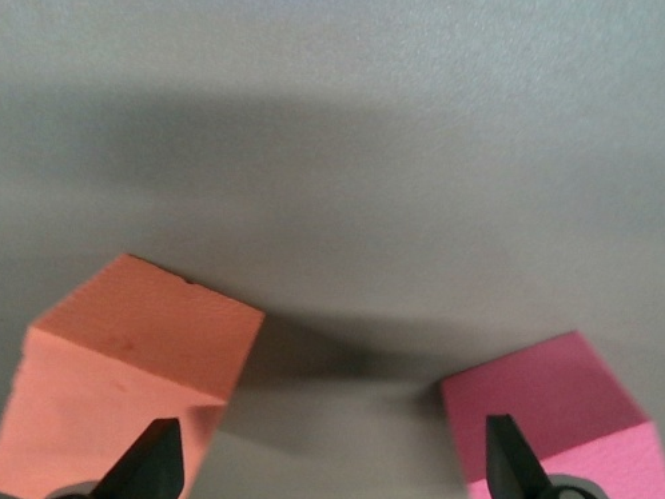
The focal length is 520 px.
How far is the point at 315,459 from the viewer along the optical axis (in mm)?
228

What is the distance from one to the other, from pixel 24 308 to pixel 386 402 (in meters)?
0.15

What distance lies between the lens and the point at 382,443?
22.3 cm

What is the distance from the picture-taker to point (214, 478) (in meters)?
0.23

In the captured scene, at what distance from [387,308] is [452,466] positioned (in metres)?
0.08

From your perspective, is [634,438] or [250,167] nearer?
[634,438]

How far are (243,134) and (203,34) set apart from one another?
0.116 feet

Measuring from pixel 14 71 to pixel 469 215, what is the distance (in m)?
0.17

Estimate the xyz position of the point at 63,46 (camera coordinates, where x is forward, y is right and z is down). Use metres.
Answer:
(0.180, -0.092, -0.070)

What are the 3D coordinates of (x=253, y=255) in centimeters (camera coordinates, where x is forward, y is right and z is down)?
(20.0, -3.0, 0.2)

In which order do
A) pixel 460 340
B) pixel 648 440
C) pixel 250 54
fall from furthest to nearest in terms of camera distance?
pixel 460 340, pixel 250 54, pixel 648 440

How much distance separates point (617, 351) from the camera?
0.664ft

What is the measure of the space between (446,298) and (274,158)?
0.08m

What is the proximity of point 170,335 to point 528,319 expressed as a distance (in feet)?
0.44

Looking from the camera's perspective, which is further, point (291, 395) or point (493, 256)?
point (291, 395)

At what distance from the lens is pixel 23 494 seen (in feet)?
0.55

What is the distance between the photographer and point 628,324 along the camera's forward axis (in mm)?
198

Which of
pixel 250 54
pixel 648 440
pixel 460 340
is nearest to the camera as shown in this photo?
pixel 648 440

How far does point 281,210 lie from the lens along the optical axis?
19.3cm

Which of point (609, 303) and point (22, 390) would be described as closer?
point (22, 390)

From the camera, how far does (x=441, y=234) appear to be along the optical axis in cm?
19.2

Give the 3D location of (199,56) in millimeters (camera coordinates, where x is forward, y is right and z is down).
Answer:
(178, -45, -66)

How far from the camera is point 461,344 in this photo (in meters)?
0.21
